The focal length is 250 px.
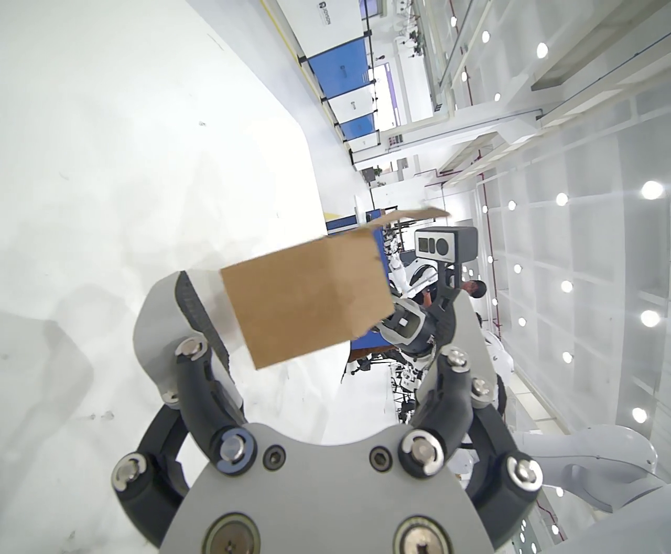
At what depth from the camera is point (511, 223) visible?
5355 millimetres

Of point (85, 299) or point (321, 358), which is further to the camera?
point (321, 358)

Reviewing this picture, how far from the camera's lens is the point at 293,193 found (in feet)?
1.549

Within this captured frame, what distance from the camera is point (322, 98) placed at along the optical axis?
4328mm

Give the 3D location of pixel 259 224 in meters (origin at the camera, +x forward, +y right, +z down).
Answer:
(0.328, -0.087, -0.076)

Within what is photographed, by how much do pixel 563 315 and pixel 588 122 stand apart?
319.3 cm

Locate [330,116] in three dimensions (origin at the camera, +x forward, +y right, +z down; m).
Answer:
(4.706, 0.082, -3.170)

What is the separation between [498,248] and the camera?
592.7 cm

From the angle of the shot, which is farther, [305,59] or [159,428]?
[305,59]

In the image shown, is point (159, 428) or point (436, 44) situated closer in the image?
point (159, 428)

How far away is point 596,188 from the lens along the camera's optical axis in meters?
3.377

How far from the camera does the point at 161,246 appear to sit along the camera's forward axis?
179 mm

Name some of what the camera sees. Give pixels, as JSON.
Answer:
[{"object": "carton", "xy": [310, 294]}]

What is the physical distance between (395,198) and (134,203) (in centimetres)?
677.4

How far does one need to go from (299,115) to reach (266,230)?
10.987 ft

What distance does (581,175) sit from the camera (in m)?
3.579

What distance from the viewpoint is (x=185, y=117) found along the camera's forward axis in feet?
0.729

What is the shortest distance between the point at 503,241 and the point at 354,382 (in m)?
5.018
